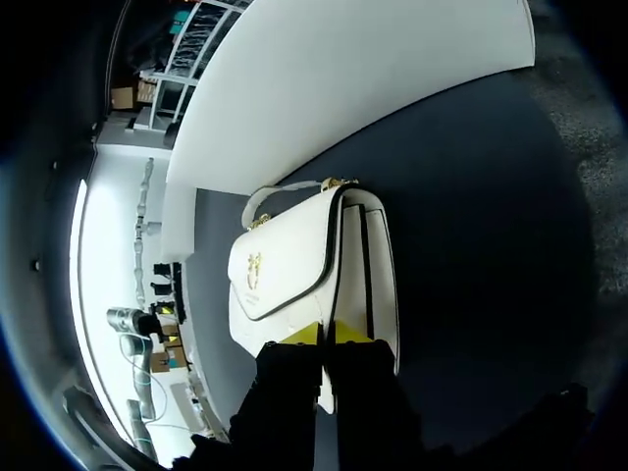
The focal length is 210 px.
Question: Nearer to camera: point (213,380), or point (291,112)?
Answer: point (291,112)

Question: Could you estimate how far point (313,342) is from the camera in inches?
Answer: 3.5

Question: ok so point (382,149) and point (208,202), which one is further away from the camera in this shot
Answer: point (208,202)

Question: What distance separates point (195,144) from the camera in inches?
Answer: 6.2

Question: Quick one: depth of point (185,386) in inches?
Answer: 83.6

